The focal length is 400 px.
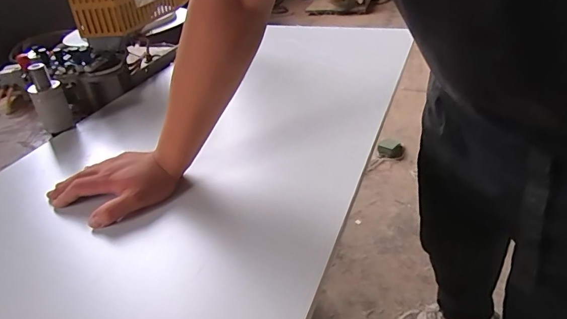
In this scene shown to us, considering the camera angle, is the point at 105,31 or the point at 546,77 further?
the point at 105,31

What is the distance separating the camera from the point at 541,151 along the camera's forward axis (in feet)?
1.631

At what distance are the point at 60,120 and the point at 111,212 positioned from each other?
35.6 centimetres

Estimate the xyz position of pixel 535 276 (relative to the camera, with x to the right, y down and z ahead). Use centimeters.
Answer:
(32.3, 14.9, 54.9)

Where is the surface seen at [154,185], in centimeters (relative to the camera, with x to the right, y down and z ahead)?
(-17.3, 3.4, 51.4)

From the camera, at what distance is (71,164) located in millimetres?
630

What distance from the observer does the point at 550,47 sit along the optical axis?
26.9 centimetres

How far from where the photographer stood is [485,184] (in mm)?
589

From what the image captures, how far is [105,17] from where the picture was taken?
833 millimetres

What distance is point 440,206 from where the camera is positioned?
0.712 metres

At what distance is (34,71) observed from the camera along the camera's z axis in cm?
66.7

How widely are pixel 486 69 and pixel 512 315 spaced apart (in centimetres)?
50.0

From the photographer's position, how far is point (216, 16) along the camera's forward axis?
0.425m

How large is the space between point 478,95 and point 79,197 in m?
0.492

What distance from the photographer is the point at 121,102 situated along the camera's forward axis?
32.86 inches

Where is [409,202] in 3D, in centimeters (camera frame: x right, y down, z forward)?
(50.6, 17.0, 166.7)

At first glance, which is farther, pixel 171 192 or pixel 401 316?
pixel 401 316

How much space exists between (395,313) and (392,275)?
0.143m

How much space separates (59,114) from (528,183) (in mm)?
775

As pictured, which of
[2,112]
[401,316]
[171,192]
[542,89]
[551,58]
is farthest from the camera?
[401,316]

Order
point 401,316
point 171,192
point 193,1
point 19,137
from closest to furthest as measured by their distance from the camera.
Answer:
point 193,1 → point 171,192 → point 19,137 → point 401,316

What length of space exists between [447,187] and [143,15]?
2.464 feet

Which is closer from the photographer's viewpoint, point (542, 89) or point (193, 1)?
point (542, 89)
